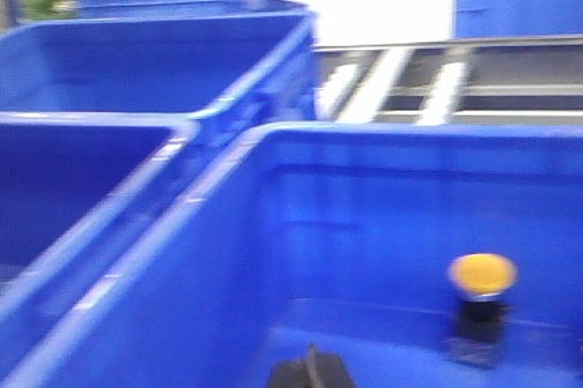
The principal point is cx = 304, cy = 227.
Give the position of the yellow button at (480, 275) in the camera frame (x forward, y right, z up), in centimetres.
42.4, 11.3, -3.0

